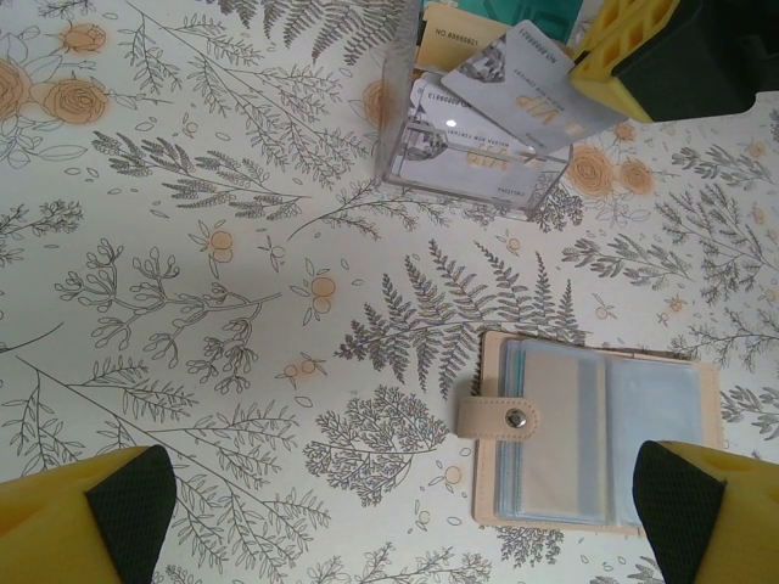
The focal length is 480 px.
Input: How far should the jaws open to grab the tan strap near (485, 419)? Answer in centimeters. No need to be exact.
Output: approx. 2 cm
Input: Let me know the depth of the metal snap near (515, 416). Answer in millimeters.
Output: approx. 238 mm
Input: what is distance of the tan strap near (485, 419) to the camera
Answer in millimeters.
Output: approx. 240 mm
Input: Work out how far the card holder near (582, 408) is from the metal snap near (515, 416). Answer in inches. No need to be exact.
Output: approx. 2 in
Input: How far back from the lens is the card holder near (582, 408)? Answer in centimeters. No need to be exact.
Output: approx. 27 cm
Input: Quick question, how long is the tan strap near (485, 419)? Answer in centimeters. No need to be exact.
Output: approx. 4 cm
